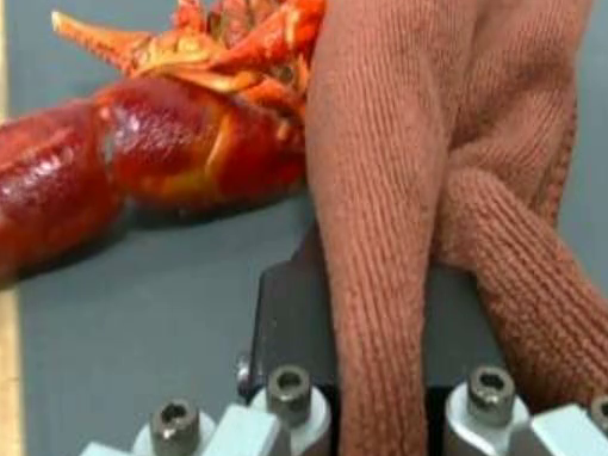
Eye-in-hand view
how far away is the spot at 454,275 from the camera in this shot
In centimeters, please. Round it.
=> 11 centimeters.
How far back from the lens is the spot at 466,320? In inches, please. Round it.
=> 4 inches.
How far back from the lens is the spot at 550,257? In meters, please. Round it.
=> 0.11 meters.
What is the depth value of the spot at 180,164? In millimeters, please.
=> 157 millimeters.
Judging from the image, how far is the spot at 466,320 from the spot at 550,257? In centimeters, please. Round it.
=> 2 centimeters.
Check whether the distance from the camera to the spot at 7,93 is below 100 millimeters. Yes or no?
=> No.
